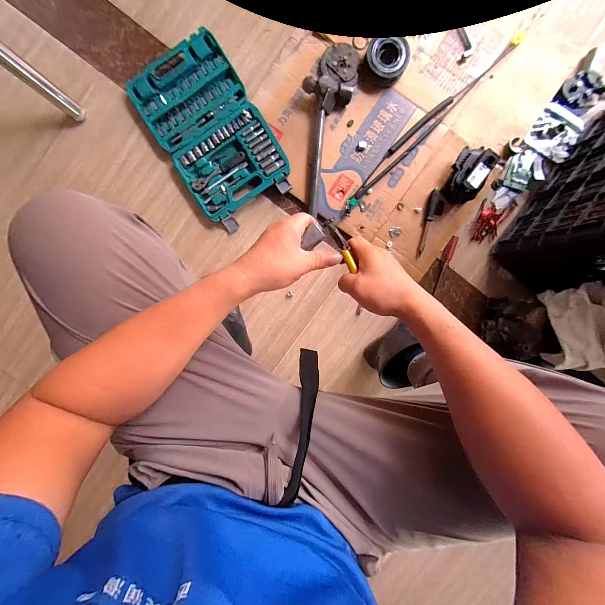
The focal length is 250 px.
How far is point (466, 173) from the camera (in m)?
0.577
